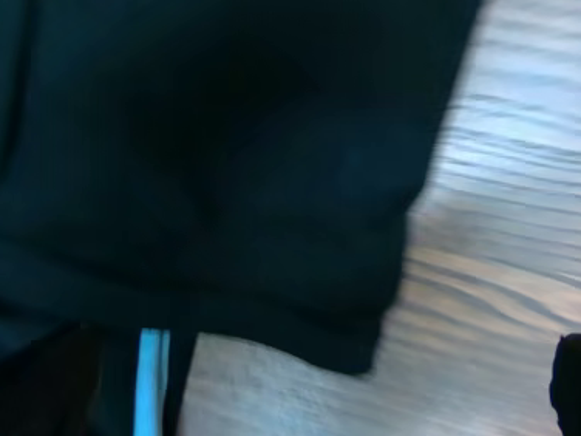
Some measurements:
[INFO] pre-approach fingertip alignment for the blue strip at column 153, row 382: 5.8 cm left, then 6.4 cm down.
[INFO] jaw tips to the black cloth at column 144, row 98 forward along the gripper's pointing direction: 8.7 cm.
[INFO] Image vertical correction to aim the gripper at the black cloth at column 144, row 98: Up.
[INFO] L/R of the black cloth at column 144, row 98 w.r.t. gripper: Left.
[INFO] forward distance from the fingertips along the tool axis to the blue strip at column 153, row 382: 4.9 cm.
